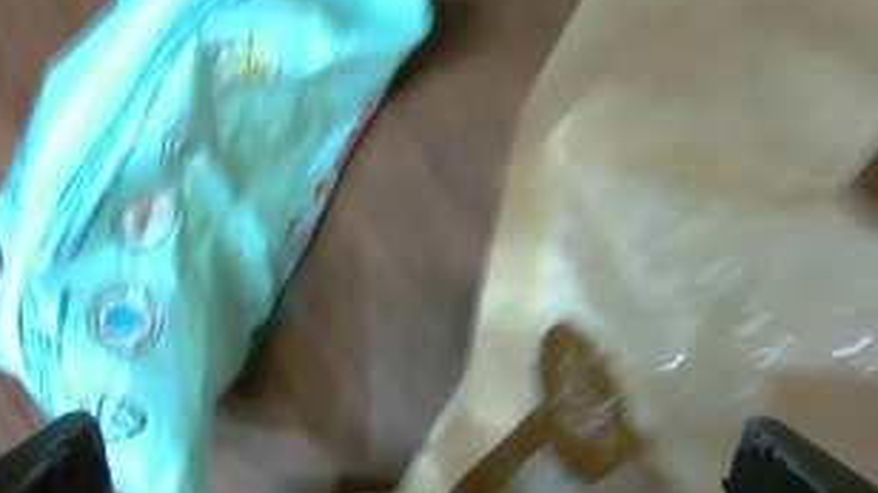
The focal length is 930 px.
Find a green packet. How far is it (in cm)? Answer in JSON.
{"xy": [209, 98], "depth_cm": 15.3}
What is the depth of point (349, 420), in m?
0.187
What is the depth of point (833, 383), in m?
0.147
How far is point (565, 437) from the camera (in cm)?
15.6
